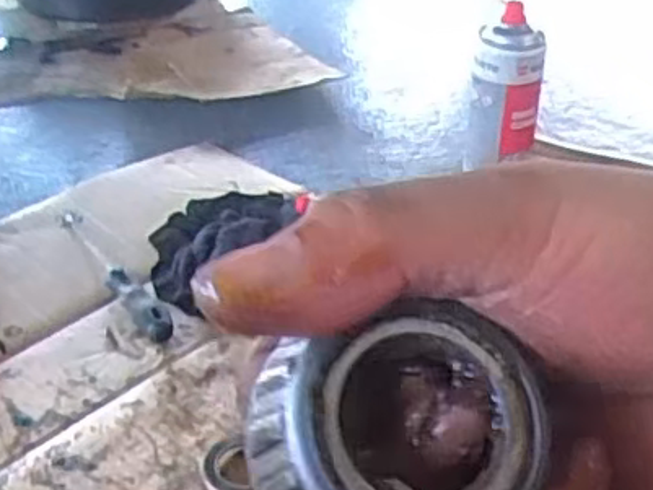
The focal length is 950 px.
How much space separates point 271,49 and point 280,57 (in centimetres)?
4.5

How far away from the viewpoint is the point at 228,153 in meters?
1.089

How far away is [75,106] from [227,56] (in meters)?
0.243

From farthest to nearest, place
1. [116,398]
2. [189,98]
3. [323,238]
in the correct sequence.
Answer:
[189,98]
[116,398]
[323,238]

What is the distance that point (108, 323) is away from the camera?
0.830 metres

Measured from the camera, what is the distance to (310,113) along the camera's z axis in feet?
3.825

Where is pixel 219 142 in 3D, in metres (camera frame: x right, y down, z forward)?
(-0.130, -0.124, 1.144)

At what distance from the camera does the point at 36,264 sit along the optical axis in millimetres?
892

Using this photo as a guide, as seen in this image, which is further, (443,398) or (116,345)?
(116,345)

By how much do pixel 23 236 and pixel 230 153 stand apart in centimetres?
26.6

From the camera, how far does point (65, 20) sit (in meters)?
1.426

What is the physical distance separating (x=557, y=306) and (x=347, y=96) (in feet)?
3.421

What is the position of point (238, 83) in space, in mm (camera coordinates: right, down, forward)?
(-113, -206, 1210)

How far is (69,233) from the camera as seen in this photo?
932 mm

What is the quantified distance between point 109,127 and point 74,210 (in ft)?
0.674

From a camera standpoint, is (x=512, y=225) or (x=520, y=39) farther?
(x=520, y=39)

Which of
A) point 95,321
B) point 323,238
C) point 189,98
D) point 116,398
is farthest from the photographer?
point 189,98

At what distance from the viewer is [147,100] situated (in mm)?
1143

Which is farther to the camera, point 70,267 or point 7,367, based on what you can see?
point 70,267

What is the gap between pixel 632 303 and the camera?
17.6cm

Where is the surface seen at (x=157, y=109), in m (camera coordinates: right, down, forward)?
(-0.204, -0.163, 1.139)

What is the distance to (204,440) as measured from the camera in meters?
0.711

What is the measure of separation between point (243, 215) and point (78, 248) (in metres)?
0.162
